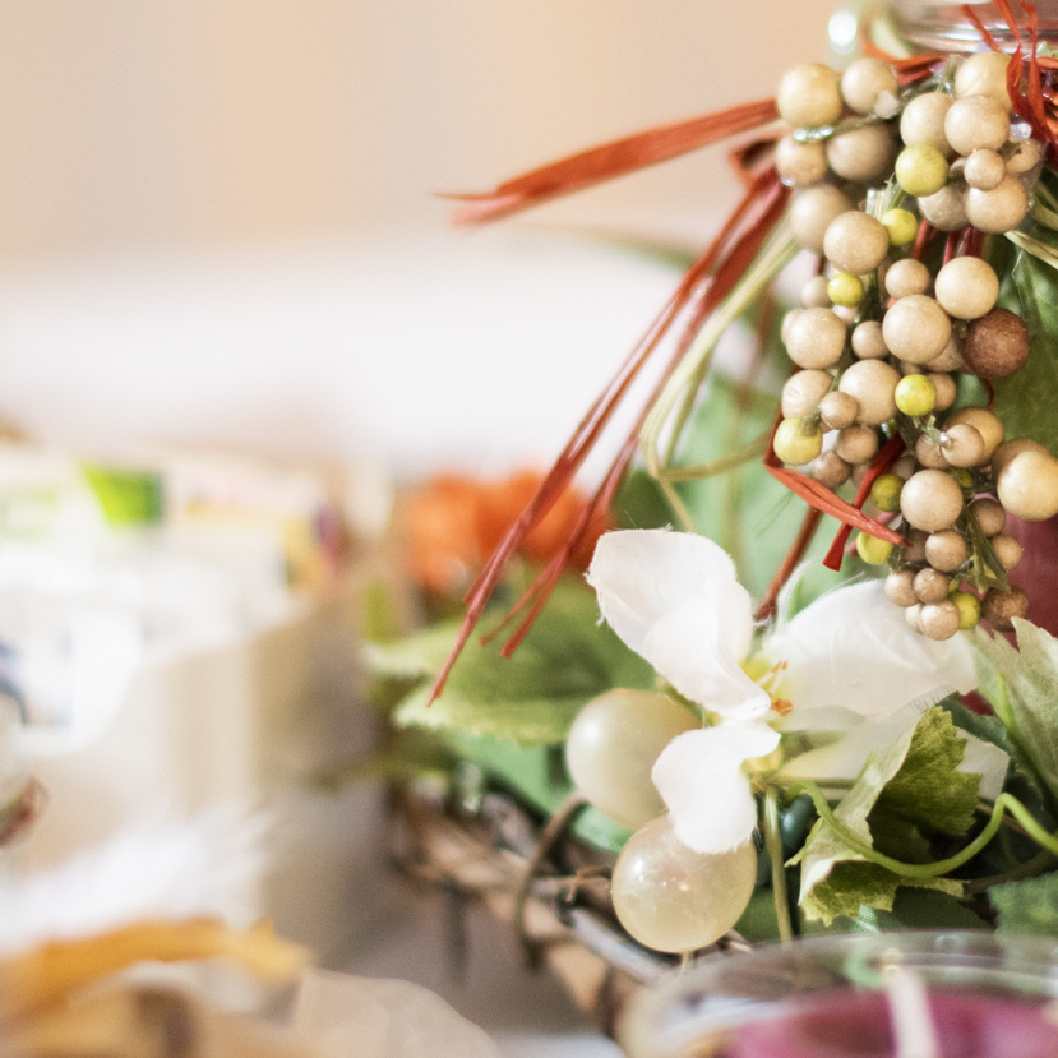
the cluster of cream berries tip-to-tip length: 9.0 centimetres.
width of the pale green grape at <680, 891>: 2.1 centimetres.
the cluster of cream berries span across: 3.7 centimetres.
